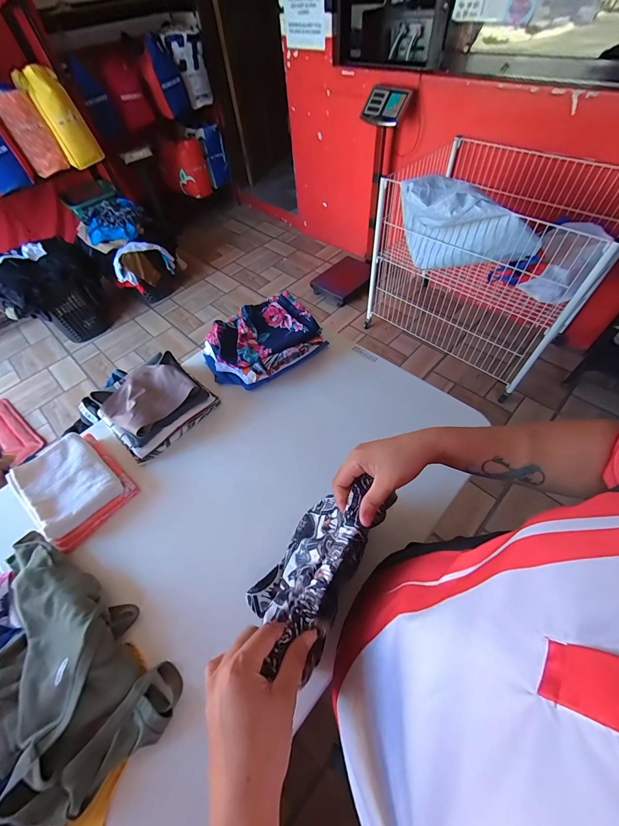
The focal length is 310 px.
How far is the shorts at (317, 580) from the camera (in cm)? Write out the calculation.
Edge pixels: (356, 478), (271, 681)
Physical size: about 31.4 cm
Apparent size = sqrt((356 - 271)^2 + (681 - 478)^2) = 220 px
Depth = focal length * physical size / apparent size = 310 * 31.4 / 220 = 44.2 cm
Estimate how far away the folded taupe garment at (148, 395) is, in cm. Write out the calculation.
Edge pixels: (117, 427), (176, 368)
Physical size: about 18.7 cm
Apparent size = sqrt((176 - 117)^2 + (427 - 368)^2) = 83 px
Depth = focal length * physical size / apparent size = 310 * 18.7 / 83 = 69.8 cm
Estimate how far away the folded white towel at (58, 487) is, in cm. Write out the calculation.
Edge pixels: (29, 517), (105, 460)
Physical size: about 19.2 cm
Apparent size = sqrt((105 - 29)^2 + (517 - 460)^2) = 95 px
Depth = focal length * physical size / apparent size = 310 * 19.2 / 95 = 62.7 cm
